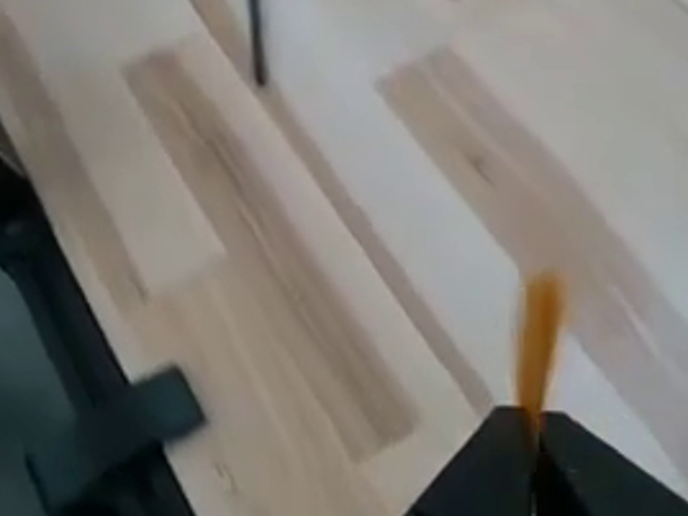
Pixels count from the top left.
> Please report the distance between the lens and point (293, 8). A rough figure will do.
0.39m
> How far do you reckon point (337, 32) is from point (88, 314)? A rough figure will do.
0.16m
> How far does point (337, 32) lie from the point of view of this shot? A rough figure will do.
0.38m
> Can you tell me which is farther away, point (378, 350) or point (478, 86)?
point (478, 86)
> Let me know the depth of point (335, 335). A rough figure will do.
0.31m
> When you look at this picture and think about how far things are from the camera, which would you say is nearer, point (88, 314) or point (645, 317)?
point (645, 317)
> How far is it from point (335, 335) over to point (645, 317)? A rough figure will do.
0.11m
